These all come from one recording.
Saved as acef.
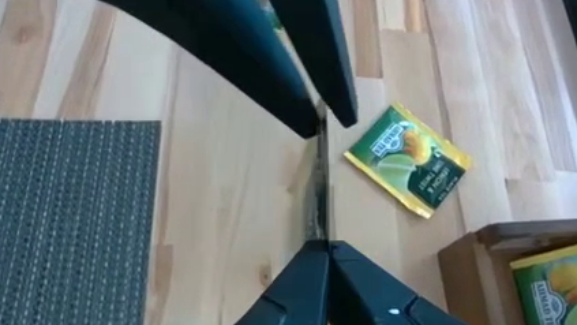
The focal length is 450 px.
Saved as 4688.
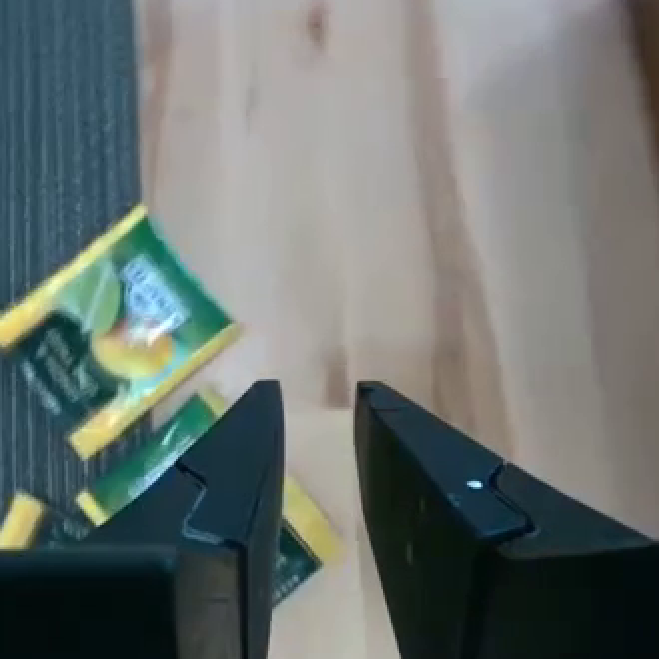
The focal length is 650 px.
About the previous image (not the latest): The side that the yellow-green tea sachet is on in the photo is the right.
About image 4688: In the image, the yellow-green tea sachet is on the left.
